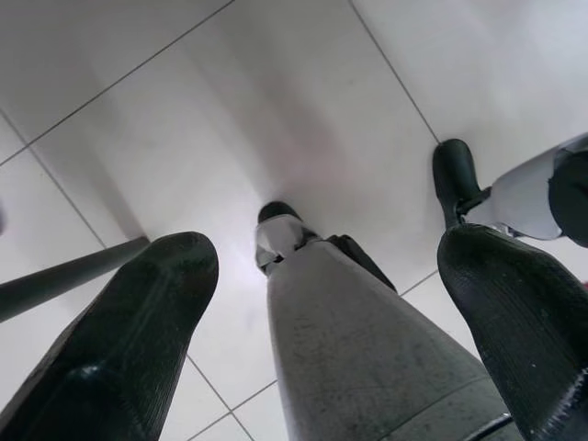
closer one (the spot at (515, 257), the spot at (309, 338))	the spot at (515, 257)
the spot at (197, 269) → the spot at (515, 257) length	7 cm
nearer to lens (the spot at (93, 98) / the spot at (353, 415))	the spot at (353, 415)
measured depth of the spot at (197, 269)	9 cm
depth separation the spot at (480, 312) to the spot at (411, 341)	4 cm
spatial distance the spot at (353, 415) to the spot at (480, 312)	5 cm
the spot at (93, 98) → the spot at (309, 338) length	57 cm
